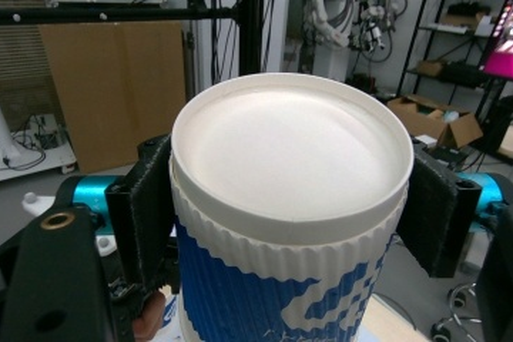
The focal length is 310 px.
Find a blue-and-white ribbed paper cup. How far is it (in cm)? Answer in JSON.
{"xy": [292, 160], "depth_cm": 8.6}
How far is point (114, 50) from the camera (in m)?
1.70
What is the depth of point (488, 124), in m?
2.46
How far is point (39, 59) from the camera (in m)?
2.16
